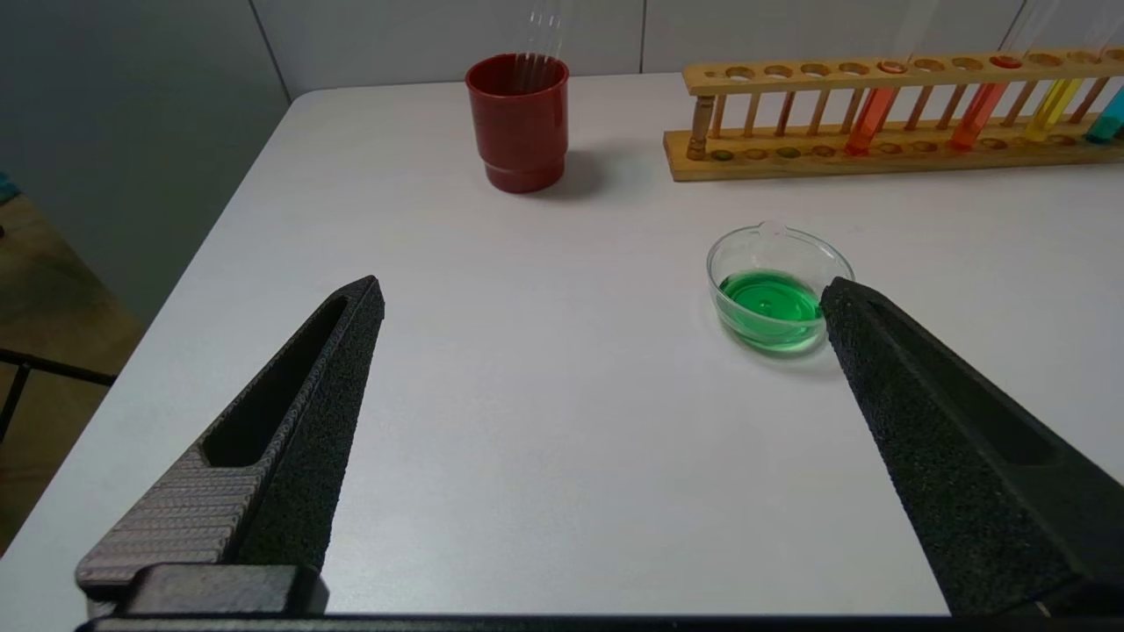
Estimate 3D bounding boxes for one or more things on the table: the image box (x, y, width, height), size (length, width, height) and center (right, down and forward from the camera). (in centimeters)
1. glass dish: [707, 221, 147, 135]; [8.8, 8.4, 3.9]; [13.3, -1.5, 37.0] cm

